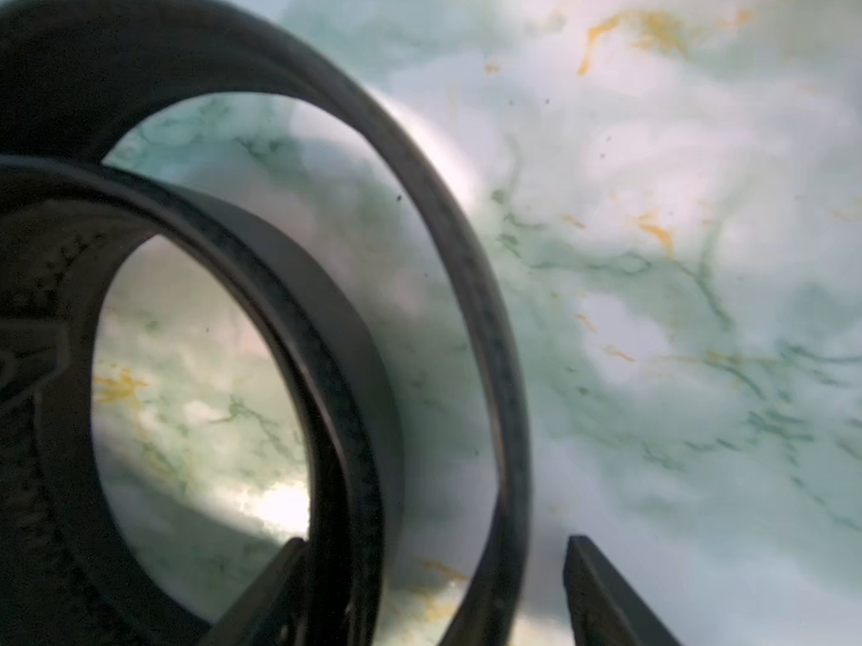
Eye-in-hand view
Tell me how the hand must move, in its own frame, to be at the belt @ column 9, row 53. A rough figure will do. Reply in plain English.
Answer: Head 0.10 m left, 0.10 m up and 0.05 m forward.
